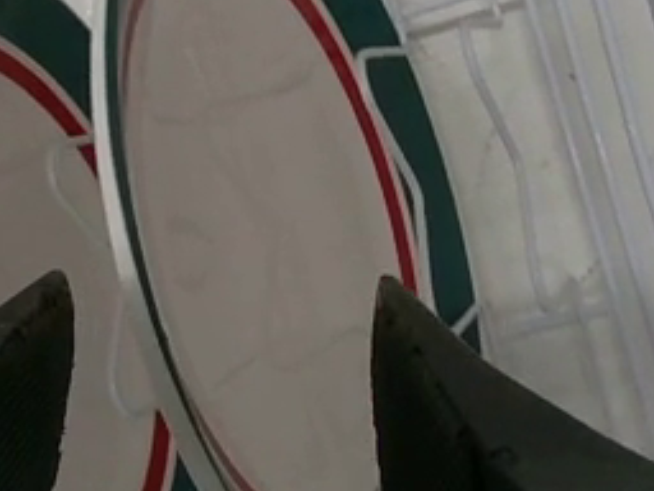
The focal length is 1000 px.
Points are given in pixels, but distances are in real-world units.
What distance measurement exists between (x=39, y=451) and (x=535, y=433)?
6.3 centimetres

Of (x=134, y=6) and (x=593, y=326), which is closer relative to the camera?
(x=134, y=6)

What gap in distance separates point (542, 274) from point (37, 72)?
0.609 ft

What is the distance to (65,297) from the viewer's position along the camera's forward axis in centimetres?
14.1

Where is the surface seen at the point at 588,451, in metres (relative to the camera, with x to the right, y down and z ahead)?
(0.022, 0.018, 0.088)

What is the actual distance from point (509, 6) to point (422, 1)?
0.098 feet

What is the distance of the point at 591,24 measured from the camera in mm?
346

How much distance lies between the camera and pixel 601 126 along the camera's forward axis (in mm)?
349

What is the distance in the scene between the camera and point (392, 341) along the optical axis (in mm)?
124

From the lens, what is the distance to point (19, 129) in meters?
0.271

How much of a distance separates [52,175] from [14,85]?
0.027 m

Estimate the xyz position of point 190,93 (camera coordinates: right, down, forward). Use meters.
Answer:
(-0.027, -0.030, 0.197)

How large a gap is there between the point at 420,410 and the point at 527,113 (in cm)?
26.3

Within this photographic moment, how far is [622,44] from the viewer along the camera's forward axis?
0.346 meters

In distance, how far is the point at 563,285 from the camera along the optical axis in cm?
35.6

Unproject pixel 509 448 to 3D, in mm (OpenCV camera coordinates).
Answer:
(15, 17, 87)

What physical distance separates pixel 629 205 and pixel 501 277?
50mm

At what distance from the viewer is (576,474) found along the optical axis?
0.081m

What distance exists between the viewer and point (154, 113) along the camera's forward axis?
187 mm

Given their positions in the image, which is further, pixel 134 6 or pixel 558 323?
pixel 558 323
